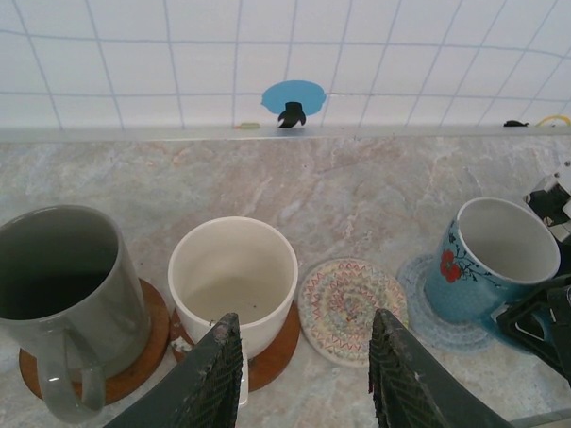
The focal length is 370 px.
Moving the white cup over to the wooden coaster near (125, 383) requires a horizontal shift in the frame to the left.
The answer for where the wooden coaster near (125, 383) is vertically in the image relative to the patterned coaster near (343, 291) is down.
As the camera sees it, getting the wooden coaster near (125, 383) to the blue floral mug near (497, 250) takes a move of 30.9 cm to the right, 9.4 cm up and 4.9 cm forward.
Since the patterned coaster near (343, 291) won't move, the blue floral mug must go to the left in the image to meet it.
